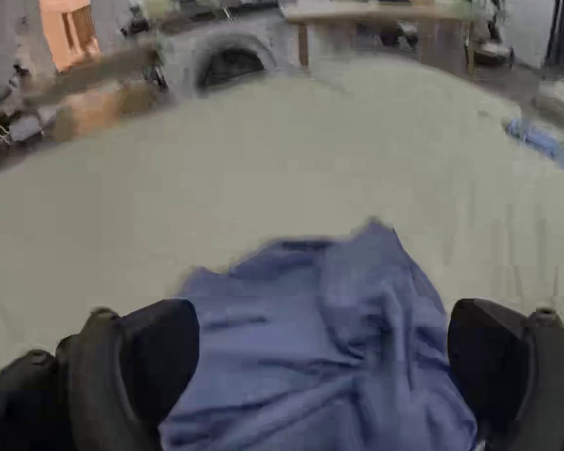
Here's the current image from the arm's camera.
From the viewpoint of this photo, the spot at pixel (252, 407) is 22.7 cm away.
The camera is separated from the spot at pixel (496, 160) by 41.5 cm.
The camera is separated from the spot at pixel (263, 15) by 101.4 cm.
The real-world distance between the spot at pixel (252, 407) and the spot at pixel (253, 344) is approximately 6.3 cm.
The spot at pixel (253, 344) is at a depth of 26.1 cm.
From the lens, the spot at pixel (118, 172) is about 54.6 cm away.
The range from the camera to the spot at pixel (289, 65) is 125.0 cm.
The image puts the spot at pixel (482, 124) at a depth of 51.0 cm.
